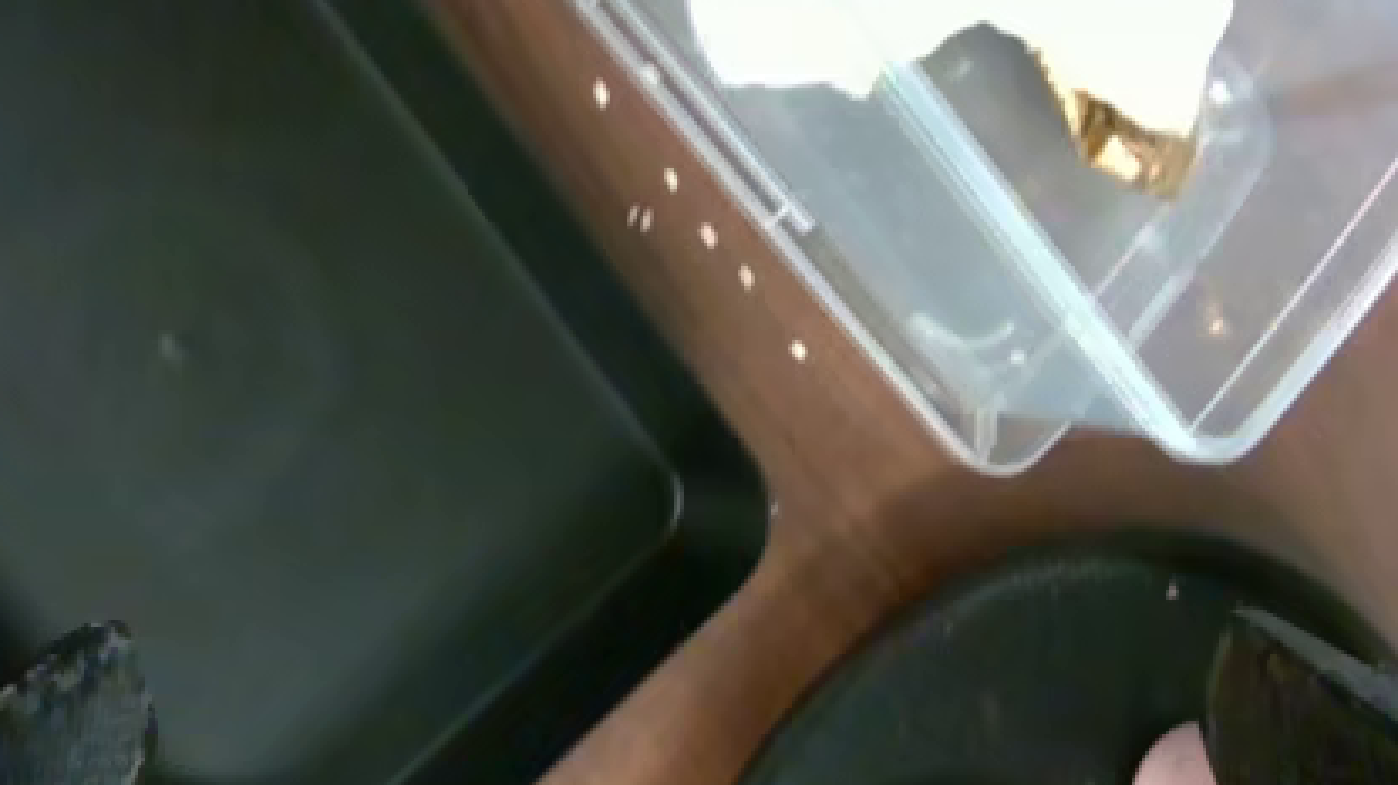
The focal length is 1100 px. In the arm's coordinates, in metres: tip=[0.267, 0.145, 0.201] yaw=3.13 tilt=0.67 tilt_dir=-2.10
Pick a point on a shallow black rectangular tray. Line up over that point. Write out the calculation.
Shallow black rectangular tray: pixel (126, 328)
Going straight down, the gripper lands at: (387, 501)
Offset right in the image: about -0.066 m
Offset up in the image: about 0.044 m
Image right, in the arm's axes = (cos(yaw), sin(yaw)) = (cos(3.13), sin(3.13)) = (-1.000, 0.012)
Image up, in the arm's axes = (-sin(yaw), cos(yaw)) = (-0.012, -1.000)
Move = offset right * image right + offset up * image up = -0.066 * (-1.000, 0.012) + 0.044 * (-0.012, -1.000) = (0.065, -0.045) m
Goal = tip + move = (0.267, 0.145) + (0.065, -0.045) = (0.332, 0.100) m
Length of the move = sqrt(0.065^2 + (-0.045)^2) = 0.079 m
Already lined up (within 0.02 m)? 0.079 >= 0.02, so no
